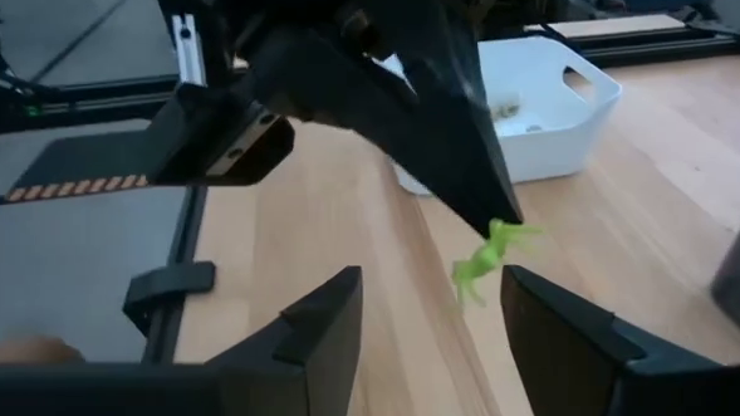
### I need the distance from the fingertips to the white tray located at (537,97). Answer in a sentence.
Measured from the fingertips, the white tray is 39.4 centimetres away.

### You're looking through the wrist camera. How would you move to aim straight at the spider? Answer in a sentence.
The horizontal and vertical correction to target the spider is 1.9 centimetres right and 0.1 centimetres up.

### Along the approach direction, how far is the spider past the fingertips? Answer in a sentence.
Measured along the approach axis, the fingertips are short of the spider by 0.9 centimetres.

